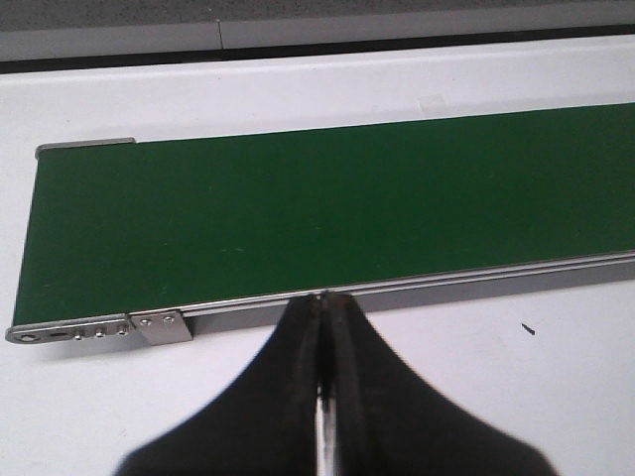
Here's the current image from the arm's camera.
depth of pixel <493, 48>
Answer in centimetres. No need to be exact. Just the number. 60
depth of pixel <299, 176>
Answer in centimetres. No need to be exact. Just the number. 40
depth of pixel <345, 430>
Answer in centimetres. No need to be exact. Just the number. 8
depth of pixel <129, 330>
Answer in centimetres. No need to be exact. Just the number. 35
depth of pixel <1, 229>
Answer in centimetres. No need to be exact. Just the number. 44
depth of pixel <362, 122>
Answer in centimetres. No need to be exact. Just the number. 53
